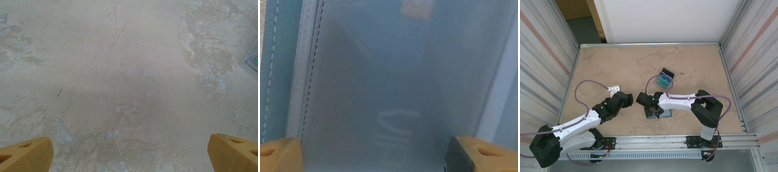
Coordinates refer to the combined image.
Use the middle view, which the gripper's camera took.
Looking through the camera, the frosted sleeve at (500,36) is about 9.0 cm away.
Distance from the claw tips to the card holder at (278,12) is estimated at 5.2 cm.
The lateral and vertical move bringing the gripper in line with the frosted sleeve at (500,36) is 3.7 cm to the right and 3.3 cm up.
